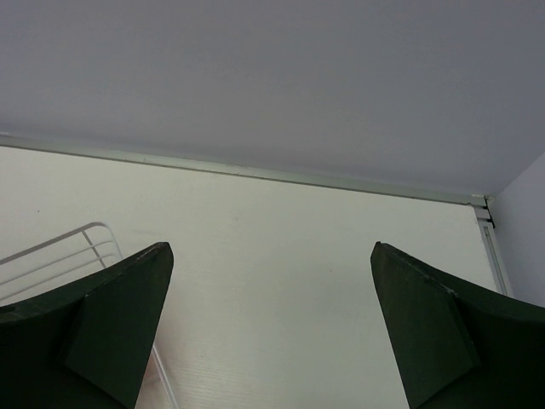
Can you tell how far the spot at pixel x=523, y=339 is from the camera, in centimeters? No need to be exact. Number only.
6

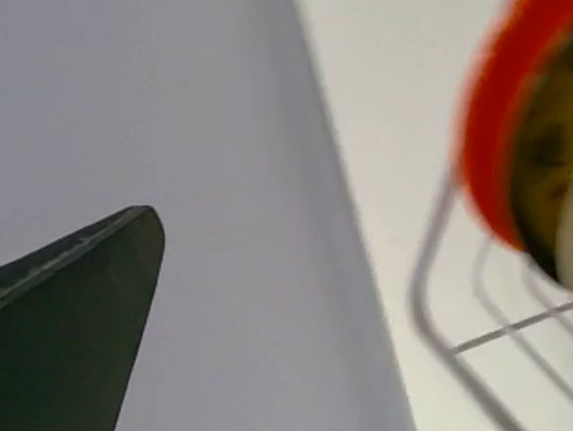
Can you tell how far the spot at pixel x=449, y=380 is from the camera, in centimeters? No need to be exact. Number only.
50

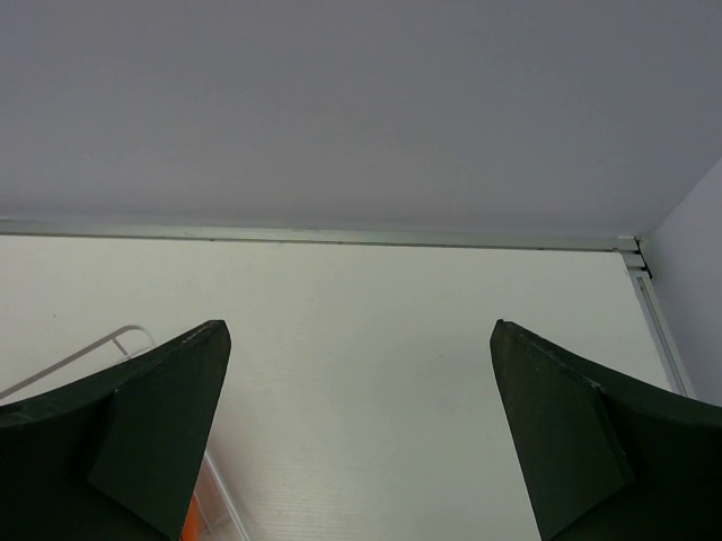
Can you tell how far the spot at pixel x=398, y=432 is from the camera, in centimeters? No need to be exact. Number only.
49

